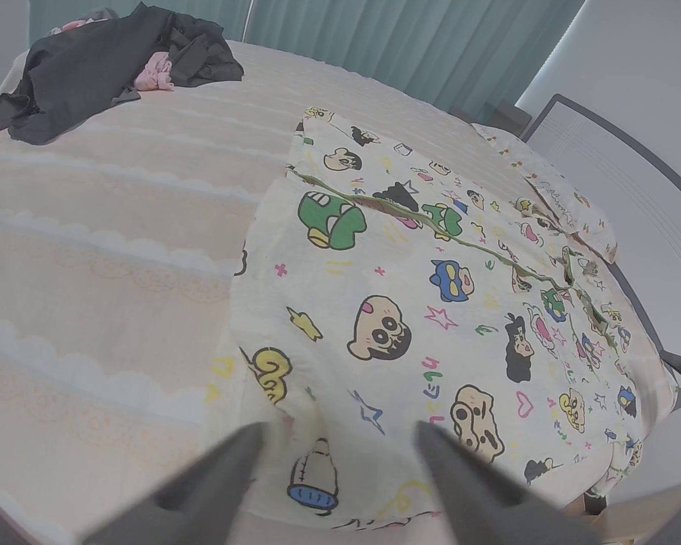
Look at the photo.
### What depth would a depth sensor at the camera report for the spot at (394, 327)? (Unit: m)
About 0.153m

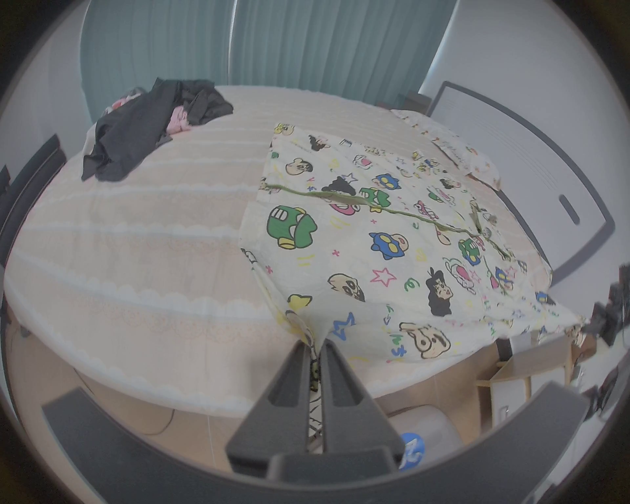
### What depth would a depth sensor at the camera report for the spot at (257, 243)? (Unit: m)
About 0.157m

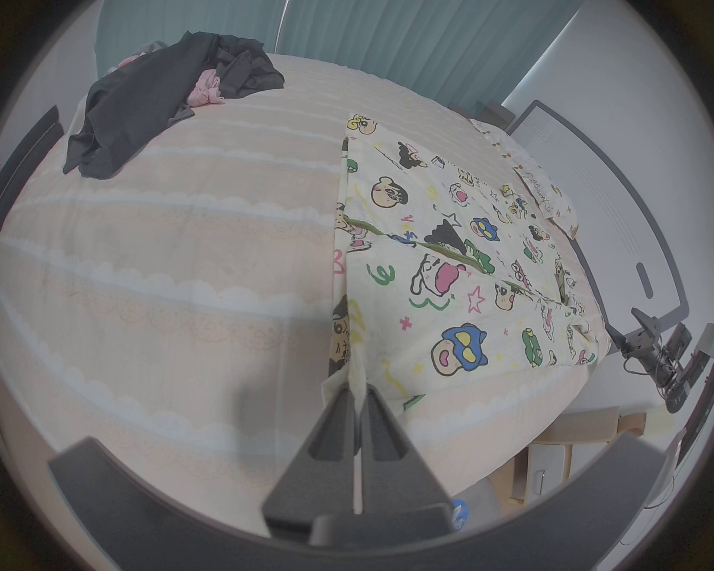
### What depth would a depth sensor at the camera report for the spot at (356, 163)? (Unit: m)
About 0.191m

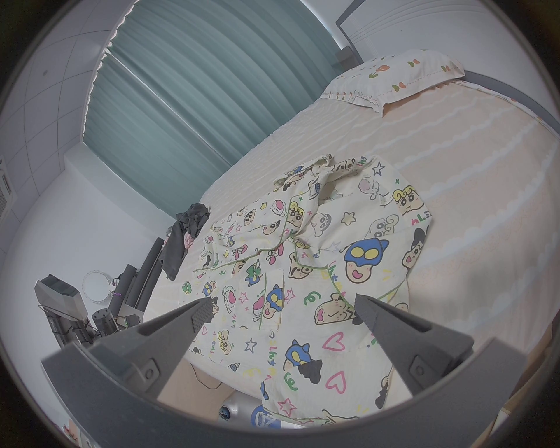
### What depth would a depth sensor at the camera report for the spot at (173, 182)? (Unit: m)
About 1.867m

